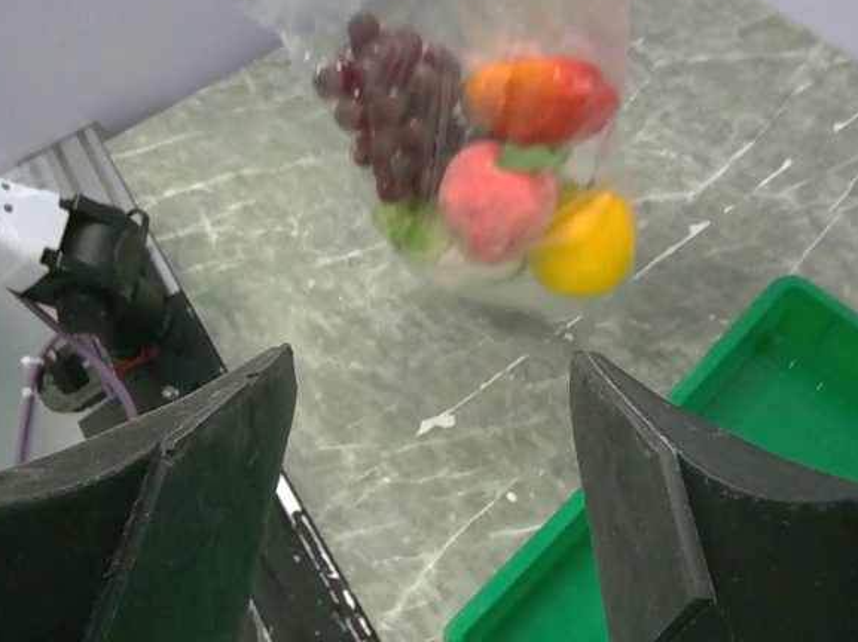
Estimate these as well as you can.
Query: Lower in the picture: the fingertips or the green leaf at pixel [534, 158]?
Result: the fingertips
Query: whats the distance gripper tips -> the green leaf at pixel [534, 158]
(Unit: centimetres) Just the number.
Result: 26.2
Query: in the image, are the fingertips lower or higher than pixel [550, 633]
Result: higher
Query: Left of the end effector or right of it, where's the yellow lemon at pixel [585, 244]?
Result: right
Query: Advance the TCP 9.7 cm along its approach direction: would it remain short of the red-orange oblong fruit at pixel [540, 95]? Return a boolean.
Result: true
